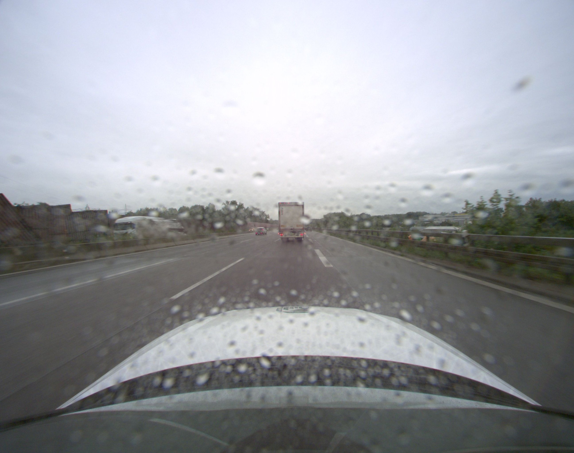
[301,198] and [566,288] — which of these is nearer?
[566,288]

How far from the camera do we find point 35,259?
8924 mm

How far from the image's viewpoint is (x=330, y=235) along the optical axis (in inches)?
1351

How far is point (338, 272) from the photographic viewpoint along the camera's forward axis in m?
7.10

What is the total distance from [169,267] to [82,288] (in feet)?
9.37

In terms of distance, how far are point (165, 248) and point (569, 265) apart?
20.1m

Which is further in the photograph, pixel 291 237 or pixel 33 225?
pixel 33 225

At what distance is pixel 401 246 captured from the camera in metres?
12.6

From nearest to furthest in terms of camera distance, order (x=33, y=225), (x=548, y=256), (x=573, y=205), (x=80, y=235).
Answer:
(x=548, y=256) → (x=33, y=225) → (x=80, y=235) → (x=573, y=205)

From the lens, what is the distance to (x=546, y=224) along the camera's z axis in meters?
37.2

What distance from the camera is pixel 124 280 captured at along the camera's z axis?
640cm

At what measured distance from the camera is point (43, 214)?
89.3 feet

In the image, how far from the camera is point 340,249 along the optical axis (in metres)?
13.9

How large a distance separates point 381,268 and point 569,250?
4.26 m

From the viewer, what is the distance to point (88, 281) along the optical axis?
20.9ft

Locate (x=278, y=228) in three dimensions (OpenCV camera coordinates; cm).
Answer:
(-118, 31, 2055)

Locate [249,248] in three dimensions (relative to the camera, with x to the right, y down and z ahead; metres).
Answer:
(-2.92, 1.63, 15.23)

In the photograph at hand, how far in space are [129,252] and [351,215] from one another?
52.2m

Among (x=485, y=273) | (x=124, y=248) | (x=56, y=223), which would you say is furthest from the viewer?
(x=56, y=223)

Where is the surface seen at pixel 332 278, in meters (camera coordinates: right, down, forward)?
(1.21, 1.52, 6.27)

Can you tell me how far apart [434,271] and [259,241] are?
17.5 metres

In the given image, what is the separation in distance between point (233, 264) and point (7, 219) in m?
32.7

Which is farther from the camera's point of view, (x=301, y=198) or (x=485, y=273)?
(x=301, y=198)
